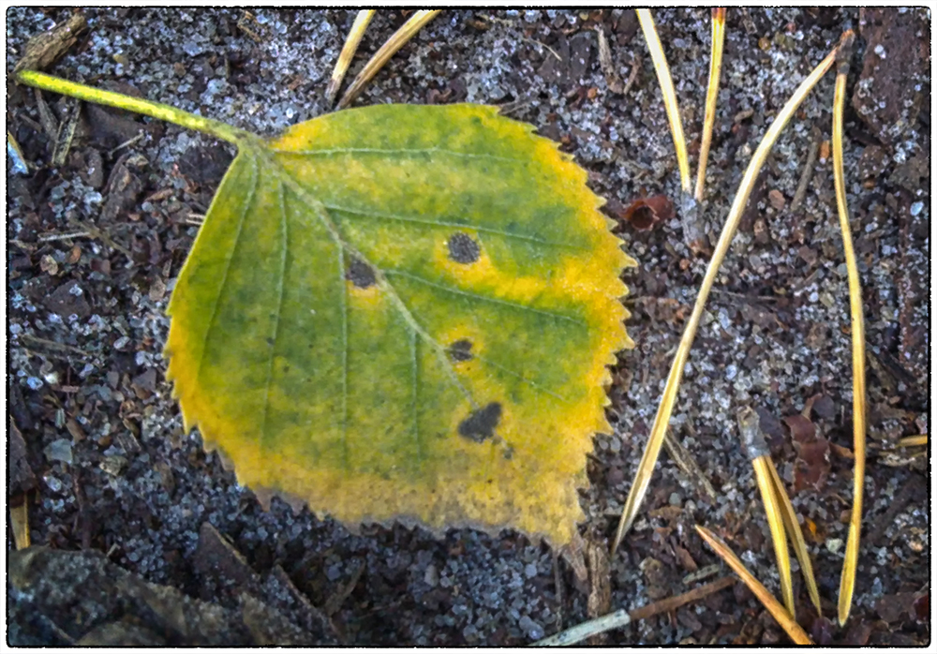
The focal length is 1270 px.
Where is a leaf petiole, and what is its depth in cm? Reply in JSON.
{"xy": [136, 106], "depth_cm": 10.9}
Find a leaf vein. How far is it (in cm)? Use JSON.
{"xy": [279, 308], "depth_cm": 10.7}
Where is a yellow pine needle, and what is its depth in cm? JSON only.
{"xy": [856, 331], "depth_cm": 11.2}
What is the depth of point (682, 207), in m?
0.112
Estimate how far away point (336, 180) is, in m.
0.109
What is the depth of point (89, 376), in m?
0.110
